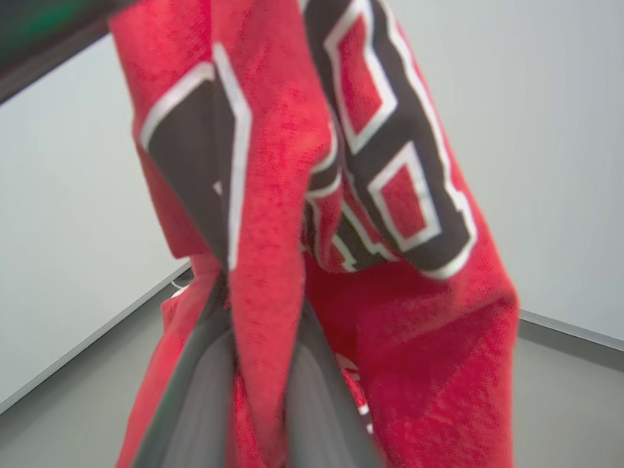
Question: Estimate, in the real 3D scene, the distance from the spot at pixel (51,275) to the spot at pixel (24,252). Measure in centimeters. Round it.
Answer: About 6 centimeters.

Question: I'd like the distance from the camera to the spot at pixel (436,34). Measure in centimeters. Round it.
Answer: About 53 centimeters.

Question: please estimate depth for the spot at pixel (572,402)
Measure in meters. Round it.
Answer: About 0.63 meters.

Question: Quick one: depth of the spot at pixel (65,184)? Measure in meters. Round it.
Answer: About 0.51 meters.

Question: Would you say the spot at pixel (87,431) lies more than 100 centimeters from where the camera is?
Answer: No.

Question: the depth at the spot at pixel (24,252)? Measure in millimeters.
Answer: About 482 millimeters.

